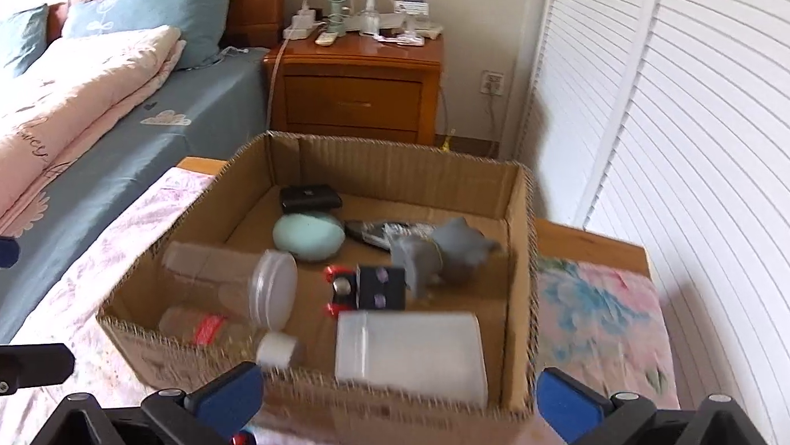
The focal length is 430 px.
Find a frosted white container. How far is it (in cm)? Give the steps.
Location: (416, 353)
Opposite edges: (335, 358), (484, 360)
Apparent size = √((484 - 335)² + (360 - 358)²) = 149 px
True size ≈ 8.3 cm
Depth = focal length × true size / apparent size = 430 × 8.3 / 149 = 24.0 cm
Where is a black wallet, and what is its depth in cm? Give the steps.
Location: (311, 198)
Opposite edges: (279, 200), (340, 197)
Apparent size = √((340 - 279)² + (200 - 197)²) = 61 px
True size ≈ 5.3 cm
Depth = focal length × true size / apparent size = 430 × 5.3 / 61 = 37.4 cm
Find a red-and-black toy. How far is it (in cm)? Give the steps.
Location: (368, 290)
Opposite edges: (332, 291), (406, 285)
Apparent size = √((406 - 332)² + (291 - 285)²) = 74 px
True size ≈ 4.5 cm
Depth = focal length × true size / apparent size = 430 × 4.5 / 74 = 26.1 cm
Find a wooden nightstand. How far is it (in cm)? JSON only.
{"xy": [359, 90], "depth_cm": 105.8}
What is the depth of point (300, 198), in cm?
35.2
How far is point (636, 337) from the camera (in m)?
0.313
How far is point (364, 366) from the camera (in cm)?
22.5
